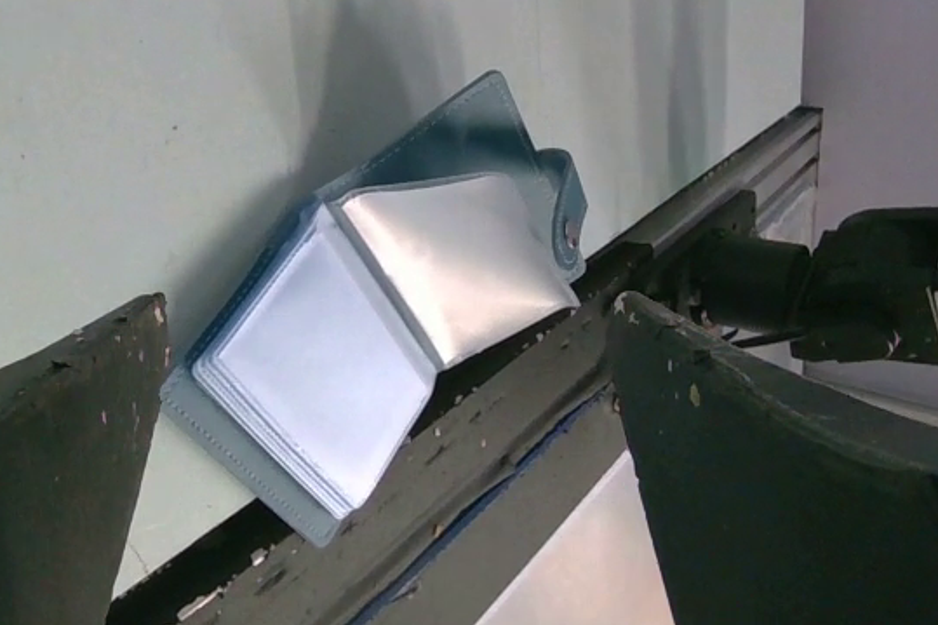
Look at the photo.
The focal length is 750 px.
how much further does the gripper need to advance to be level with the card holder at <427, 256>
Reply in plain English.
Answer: Projected onto the approach axis, the distance from the fingertips to the card holder at <427, 256> comes to 81 millimetres.
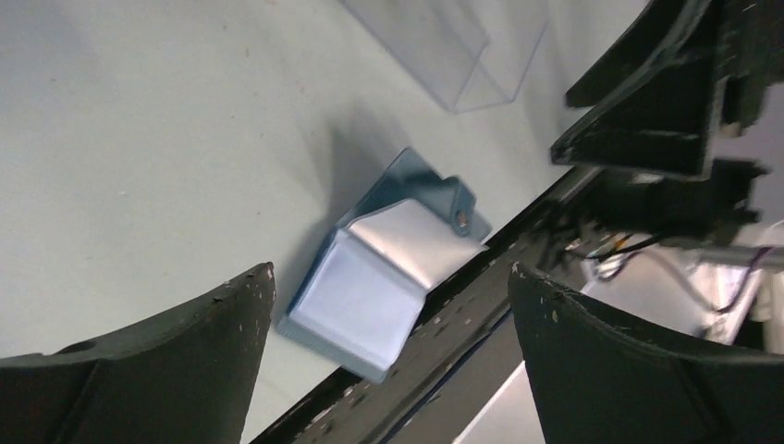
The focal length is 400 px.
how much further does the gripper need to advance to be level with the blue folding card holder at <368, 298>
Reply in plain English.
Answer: Projected onto the approach axis, the distance from the fingertips to the blue folding card holder at <368, 298> comes to 64 millimetres.
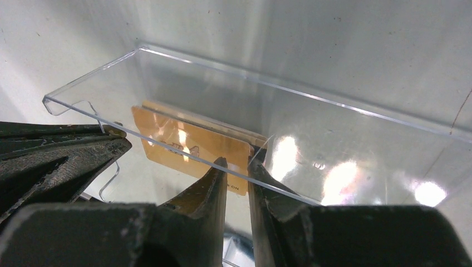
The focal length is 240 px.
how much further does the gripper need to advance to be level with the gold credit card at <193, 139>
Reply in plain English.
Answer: Projected onto the approach axis, the distance from the fingertips to the gold credit card at <193, 139> comes to 13 millimetres.
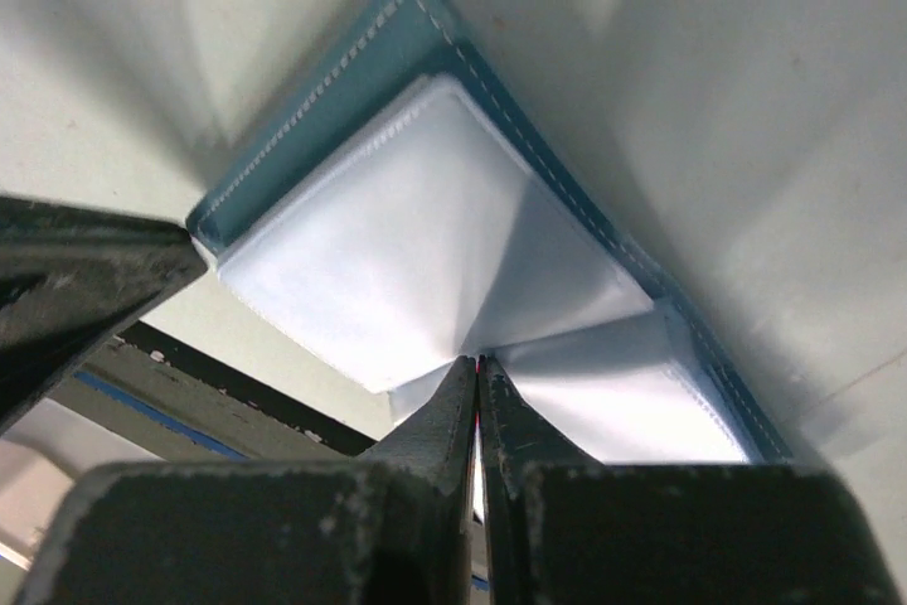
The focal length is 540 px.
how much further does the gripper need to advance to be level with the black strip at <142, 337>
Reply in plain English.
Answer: Projected onto the approach axis, the distance from the fingertips to the black strip at <142, 337> comes to 52 millimetres.
